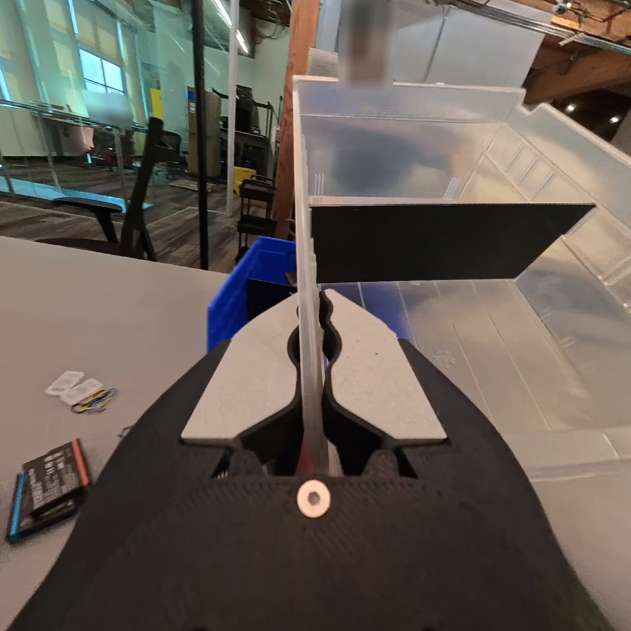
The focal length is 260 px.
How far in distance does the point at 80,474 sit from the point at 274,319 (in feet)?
0.913

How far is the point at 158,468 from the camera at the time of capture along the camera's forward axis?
5.7cm

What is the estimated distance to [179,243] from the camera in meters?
2.642

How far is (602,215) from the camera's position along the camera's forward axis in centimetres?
17.5

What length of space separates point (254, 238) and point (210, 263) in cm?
95.9

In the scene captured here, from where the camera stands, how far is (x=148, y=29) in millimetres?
4321

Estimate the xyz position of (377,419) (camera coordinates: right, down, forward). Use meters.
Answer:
(0.016, 0.026, 0.067)

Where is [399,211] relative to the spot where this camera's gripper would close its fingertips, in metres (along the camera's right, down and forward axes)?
(0.053, -0.056, 0.027)

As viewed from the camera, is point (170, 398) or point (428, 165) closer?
point (170, 398)

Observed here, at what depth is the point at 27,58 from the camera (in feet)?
13.557

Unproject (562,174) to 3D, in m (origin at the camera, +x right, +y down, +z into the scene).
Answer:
(0.187, -0.107, 0.200)

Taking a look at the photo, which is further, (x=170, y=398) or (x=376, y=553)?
(x=170, y=398)

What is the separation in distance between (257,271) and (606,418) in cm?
45.4

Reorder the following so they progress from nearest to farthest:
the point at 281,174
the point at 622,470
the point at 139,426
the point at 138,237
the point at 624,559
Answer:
the point at 139,426 → the point at 622,470 → the point at 624,559 → the point at 138,237 → the point at 281,174

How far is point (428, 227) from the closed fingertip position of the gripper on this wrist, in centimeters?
10.0

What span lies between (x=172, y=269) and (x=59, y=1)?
23.142ft

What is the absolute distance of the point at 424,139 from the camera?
0.851 feet

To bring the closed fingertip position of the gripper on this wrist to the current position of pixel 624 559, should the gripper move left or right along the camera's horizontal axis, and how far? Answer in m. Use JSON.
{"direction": "right", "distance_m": 0.266}

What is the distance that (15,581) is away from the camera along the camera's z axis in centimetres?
19.4

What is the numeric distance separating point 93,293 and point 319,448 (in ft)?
1.983

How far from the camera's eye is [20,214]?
98.11 inches

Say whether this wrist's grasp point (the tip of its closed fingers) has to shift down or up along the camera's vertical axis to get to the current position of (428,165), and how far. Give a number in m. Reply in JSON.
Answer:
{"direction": "up", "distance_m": 0.148}

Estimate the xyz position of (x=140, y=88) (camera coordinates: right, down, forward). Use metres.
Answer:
(-3.167, -4.113, 4.791)

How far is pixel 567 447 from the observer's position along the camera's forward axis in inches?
4.81

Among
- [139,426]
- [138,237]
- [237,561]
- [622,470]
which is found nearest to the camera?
[237,561]

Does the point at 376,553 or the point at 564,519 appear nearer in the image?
the point at 376,553

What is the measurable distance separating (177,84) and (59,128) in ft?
6.960
